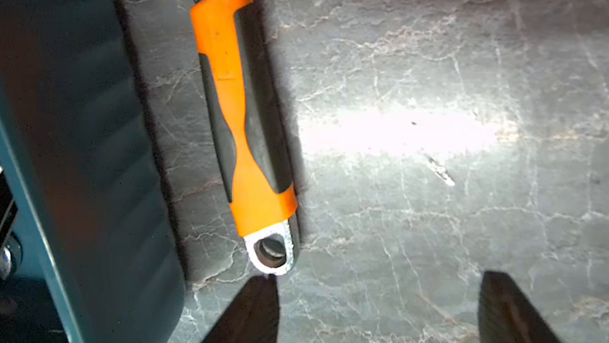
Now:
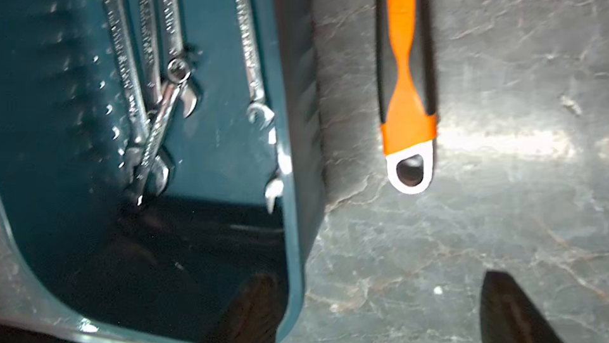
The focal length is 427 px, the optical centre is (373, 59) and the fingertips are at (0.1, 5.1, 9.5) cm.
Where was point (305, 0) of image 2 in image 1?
[118, 65]
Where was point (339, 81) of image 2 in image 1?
[185, 149]
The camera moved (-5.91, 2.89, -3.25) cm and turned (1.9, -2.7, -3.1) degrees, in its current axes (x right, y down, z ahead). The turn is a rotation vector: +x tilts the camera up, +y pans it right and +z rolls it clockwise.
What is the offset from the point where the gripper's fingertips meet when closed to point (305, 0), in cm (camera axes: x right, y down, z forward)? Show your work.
In image 1: (118, 65)
Lens distortion: small
Corrected for the turn = (118, 65) rotated by (-1.9, 2.7, 3.1) degrees = (144, 66)
Shift in x = 144 - 305 = -161 px
Pixels from centre = 144 - 373 = -229 px
Depth = (focal length * move right - pixels from centre * move ahead) / shift = (427 * (-5.91) - (-229) * (-3.25)) / (-161) = (-2523.57 - 744.25) / (-161) = -3267.82 / (-161) = 20.3 cm
Right of the camera: about -3.2 cm
Down from the camera: about -2.6 cm
From the fingertips = (right, down, depth) - fingertips = (-3.2, -2.6, 20.3) - (0.1, 5.1, 9.5) = (-3.3, -7.7, 10.8) cm
Between the fingers? no
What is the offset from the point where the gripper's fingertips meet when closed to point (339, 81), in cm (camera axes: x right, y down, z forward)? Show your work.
In image 1: (185, 149)
Lens distortion: small
Corrected for the turn = (185, 149) rotated by (-1.9, 2.7, 3.1) degrees = (202, 152)
Shift in x = 202 - 339 = -137 px
Pixels from centre = 202 - 373 = -171 px
Depth = (focal length * move right - pixels from centre * move ahead) / shift = (427 * (-5.91) - (-171) * (-3.25)) / (-137) = (-2523.57 - 555.75) / (-137) = -3079.32 / (-137) = 22.5 cm
Right of the camera = (x - centre x) * depth / focal length = (339 - 373) * 22.5 / 427 = -1.8 cm
Down from the camera = (y - centre y) * depth / focal length = (81 - 59) * 22.5 / 427 = 1.2 cm
From the fingertips = (right, down, depth) - fingertips = (-1.8, 1.2, 22.5) - (0.1, 5.1, 9.5) = (-1.9, -3.9, 13.0) cm
Between the fingers? no
